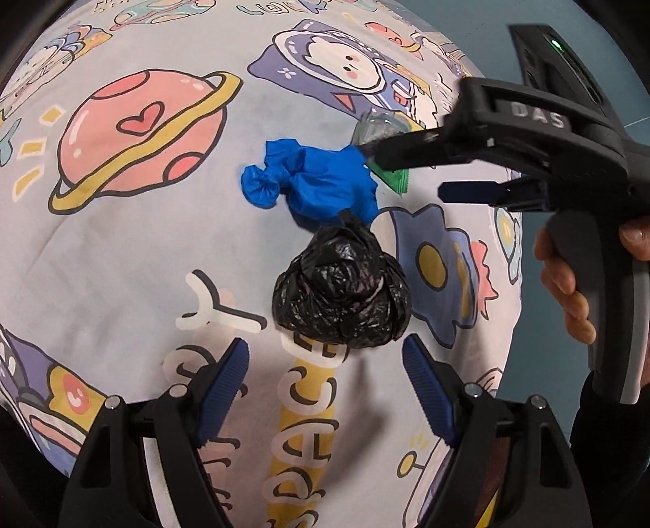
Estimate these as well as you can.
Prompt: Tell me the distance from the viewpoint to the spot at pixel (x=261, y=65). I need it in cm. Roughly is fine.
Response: about 18 cm

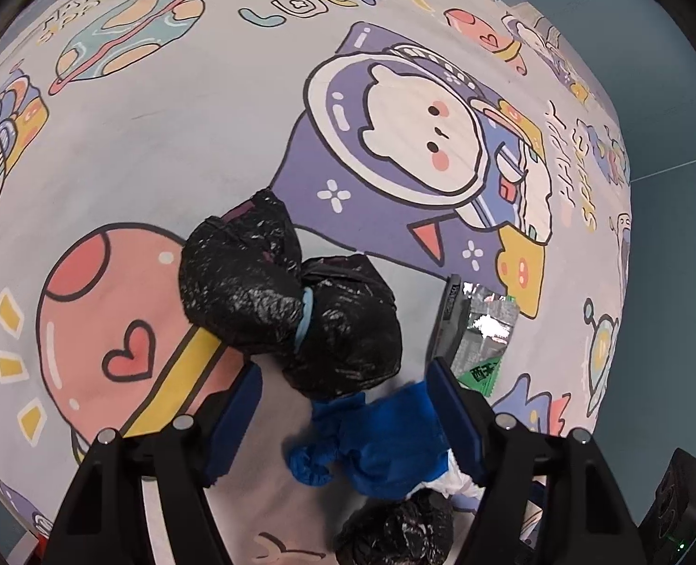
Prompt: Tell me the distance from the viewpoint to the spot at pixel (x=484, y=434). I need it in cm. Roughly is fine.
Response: about 7 cm

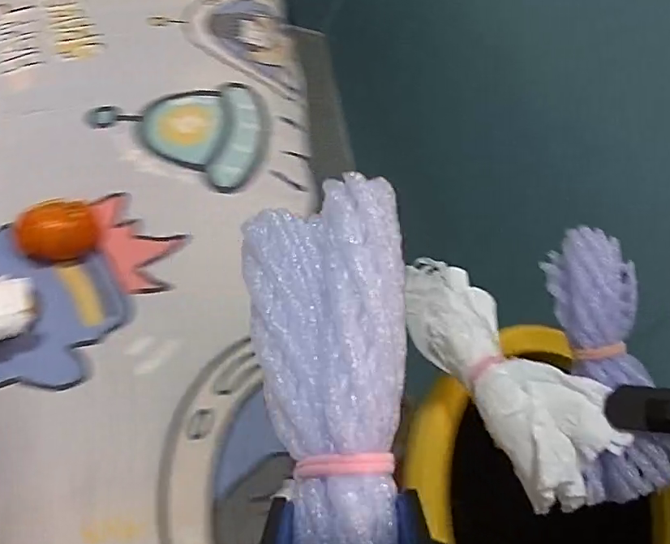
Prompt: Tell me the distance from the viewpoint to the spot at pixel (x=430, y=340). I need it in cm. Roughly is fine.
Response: about 25 cm

